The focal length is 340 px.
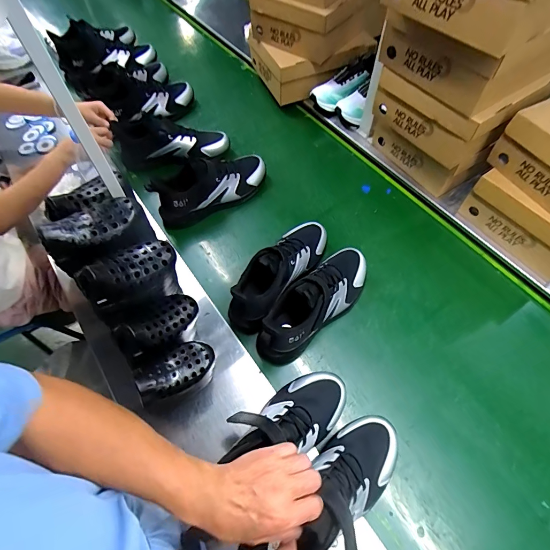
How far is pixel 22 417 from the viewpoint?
290 millimetres

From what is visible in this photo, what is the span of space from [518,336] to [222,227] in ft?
2.247

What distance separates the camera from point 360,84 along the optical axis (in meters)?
0.935

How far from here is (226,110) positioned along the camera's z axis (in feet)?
3.506

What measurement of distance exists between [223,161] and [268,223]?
0.189m

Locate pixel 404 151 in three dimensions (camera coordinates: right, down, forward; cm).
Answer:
(31.5, -30.2, 83.1)

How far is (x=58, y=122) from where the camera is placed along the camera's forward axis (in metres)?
0.920

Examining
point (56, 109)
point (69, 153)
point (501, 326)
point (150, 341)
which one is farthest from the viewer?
point (56, 109)

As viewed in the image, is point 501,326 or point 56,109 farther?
point 56,109

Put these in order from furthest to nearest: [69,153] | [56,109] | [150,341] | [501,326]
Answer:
[56,109] > [69,153] > [501,326] > [150,341]

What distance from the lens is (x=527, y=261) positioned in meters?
0.717

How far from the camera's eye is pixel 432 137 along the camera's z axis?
0.708 m

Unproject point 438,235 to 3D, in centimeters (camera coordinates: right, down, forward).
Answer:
(39.3, -9.4, 81.8)

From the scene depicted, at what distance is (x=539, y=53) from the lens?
0.575m

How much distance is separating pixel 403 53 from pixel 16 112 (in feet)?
3.119

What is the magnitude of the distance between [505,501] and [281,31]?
43.98 inches

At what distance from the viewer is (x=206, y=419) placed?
1.932 feet

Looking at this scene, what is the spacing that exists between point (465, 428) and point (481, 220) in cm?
44.4

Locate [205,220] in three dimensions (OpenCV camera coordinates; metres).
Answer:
(-0.171, -0.134, 0.838)

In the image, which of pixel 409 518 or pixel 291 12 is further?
pixel 291 12

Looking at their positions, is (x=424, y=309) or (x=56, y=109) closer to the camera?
(x=424, y=309)

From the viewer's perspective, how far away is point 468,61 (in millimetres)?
555

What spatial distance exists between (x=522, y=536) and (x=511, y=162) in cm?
64.2
